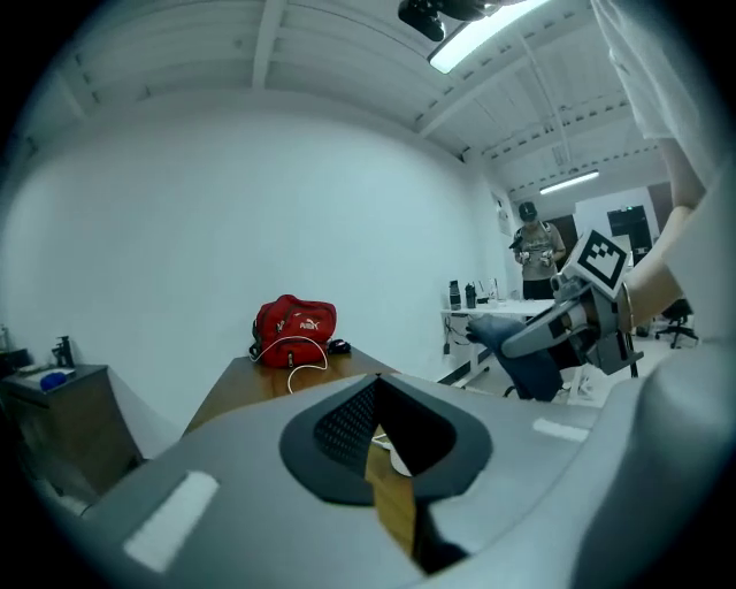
Please report how much more distance separates the camera from point (451, 173) than from point (220, 319).
Answer: 1.12 m
Does the camera see point (439, 135) from a shorter distance than point (526, 283)? Return a boolean.
Answer: False
In this picture, how far from the camera is point (503, 295)?
Answer: 1.85 m
Which is nearer in depth, point (382, 357) or point (376, 452)?
Answer: Point (376, 452)
Estimate the true distance between point (451, 173) and point (376, 452).
Answer: 2.58 m
How far from point (382, 357) is point (503, 295)?
Answer: 1.73 m
